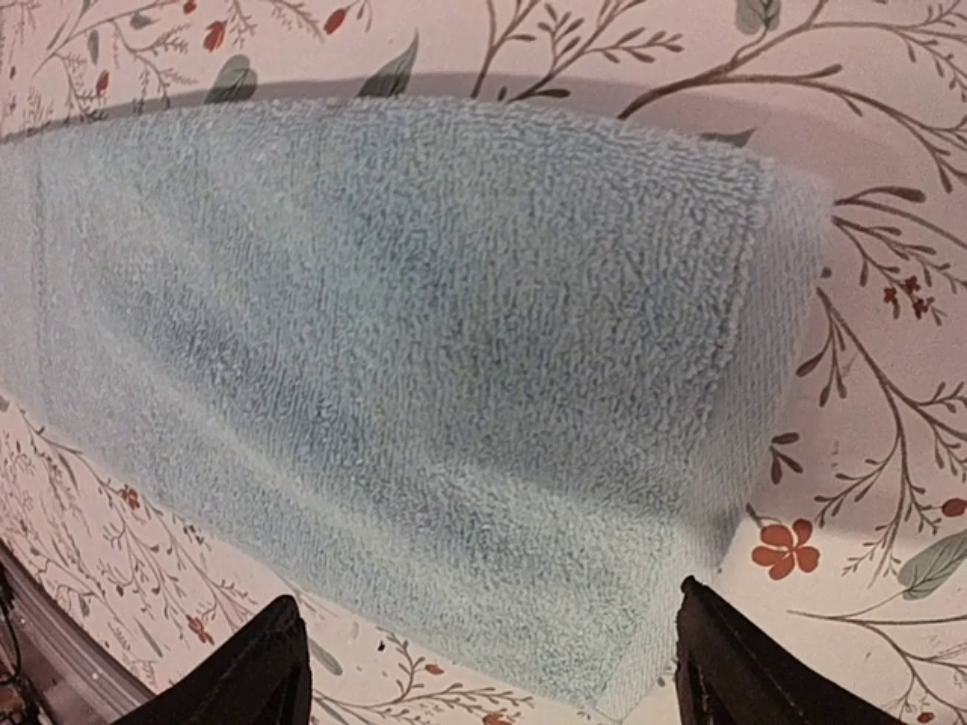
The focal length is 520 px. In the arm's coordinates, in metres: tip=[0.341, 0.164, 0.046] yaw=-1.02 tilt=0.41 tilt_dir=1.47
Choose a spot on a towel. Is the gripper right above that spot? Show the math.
Towel: at (455, 355)
Spot straight below the gripper: (533, 545)
Offset right in the image ≈ -0.018 m
Offset up in the image ≈ 0.049 m
Image right, in the arm's axes = (cos(yaw), sin(yaw)) = (cos(-1.02), sin(-1.02)) = (0.523, -0.852)
Image up, in the arm's axes = (-sin(yaw), cos(yaw)) = (0.852, 0.523)
Move = offset right · image right + offset up · image up = -0.018 · (0.523, -0.852) + 0.049 · (0.852, 0.523) = (0.032, 0.041) m
Goal = tip + move = (0.341, 0.164) + (0.032, 0.041) = (0.373, 0.205) m
Distance to move = √(0.032² + 0.041²) = 0.052 m
Lined up (within 0.02 m)? 0.052 ≥ 0.02, so no
